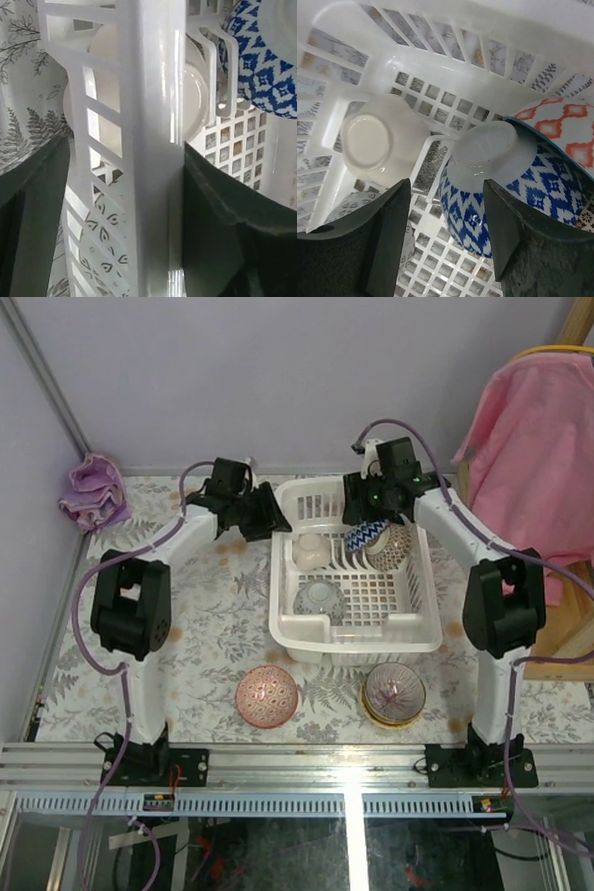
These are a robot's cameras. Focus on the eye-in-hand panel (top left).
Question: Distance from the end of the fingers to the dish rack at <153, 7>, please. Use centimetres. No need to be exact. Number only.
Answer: 7

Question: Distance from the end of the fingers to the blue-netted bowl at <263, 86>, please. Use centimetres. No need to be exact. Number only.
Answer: 14

